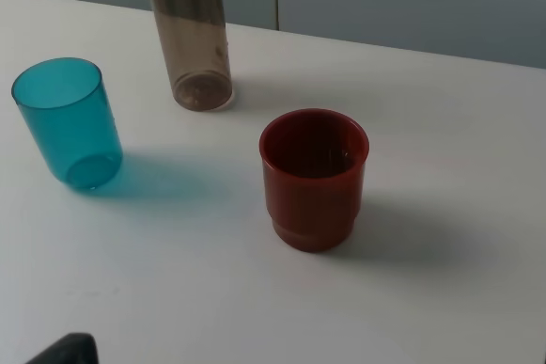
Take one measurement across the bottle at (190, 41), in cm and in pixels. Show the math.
True size ≈ 6.1 cm
Opposite edges: (161, 45), (226, 38)
Size in pixels = √((226 - 161)² + (45 - 38)²) = 65 px
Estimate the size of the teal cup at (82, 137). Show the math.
True size ≈ 11.1 cm
Opposite edges: (45, 61), (105, 183)
Size in pixels = √((105 - 45)² + (183 - 61)²) = 136 px
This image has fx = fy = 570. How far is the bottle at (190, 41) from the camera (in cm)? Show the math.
Depth = focal length × true size / size in pixels = 570 × 6.1 / 65 = 53.5 cm
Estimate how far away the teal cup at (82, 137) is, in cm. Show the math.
Depth = focal length × true size / size in pixels = 570 × 11.1 / 136 = 46.5 cm
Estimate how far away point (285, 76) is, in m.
0.614
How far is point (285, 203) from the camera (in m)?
0.418
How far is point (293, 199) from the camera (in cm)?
40.9
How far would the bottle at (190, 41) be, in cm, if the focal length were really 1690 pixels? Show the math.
Depth = focal length × true size / size in pixels = 1690 × 6.1 / 65 = 158.6 cm
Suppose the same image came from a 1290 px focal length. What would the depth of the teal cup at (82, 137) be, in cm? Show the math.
Depth = focal length × true size / size in pixels = 1290 × 11.1 / 136 = 105.3 cm
